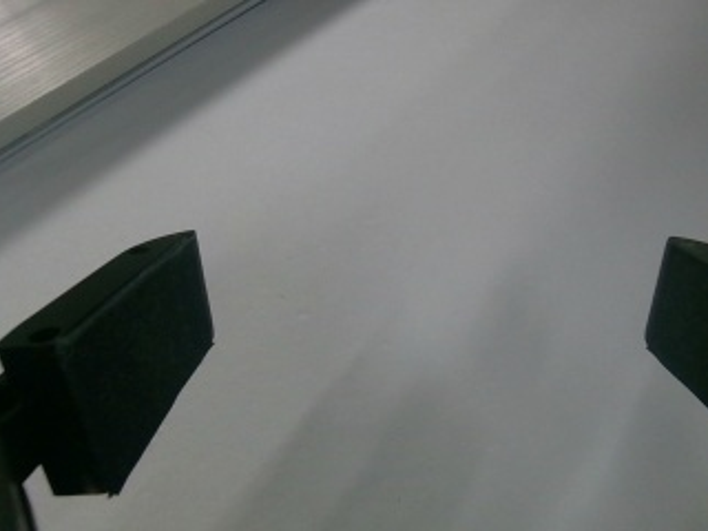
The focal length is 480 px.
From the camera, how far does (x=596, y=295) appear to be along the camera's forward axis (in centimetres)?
14.8

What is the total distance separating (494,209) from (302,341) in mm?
83

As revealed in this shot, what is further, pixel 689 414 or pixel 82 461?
pixel 689 414

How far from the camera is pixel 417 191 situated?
179 mm

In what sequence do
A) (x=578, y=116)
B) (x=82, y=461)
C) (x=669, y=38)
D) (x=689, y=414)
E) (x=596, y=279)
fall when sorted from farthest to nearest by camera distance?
(x=669, y=38) → (x=578, y=116) → (x=596, y=279) → (x=689, y=414) → (x=82, y=461)

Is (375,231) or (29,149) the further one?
(29,149)

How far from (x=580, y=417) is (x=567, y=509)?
25 mm

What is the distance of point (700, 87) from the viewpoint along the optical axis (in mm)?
197

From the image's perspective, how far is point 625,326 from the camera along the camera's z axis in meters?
0.14

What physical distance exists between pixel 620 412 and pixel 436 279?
66mm

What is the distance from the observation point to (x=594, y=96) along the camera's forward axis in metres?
0.20

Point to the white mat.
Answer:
(459, 167)

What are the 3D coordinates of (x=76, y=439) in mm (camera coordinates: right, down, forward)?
(-38, 24, 70)

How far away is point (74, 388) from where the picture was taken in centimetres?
6.8

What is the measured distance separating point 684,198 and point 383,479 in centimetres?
14.5

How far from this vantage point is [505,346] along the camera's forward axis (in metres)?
0.14

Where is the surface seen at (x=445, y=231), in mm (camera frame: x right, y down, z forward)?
(33, -12, 167)

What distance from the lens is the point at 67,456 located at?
2.78 inches
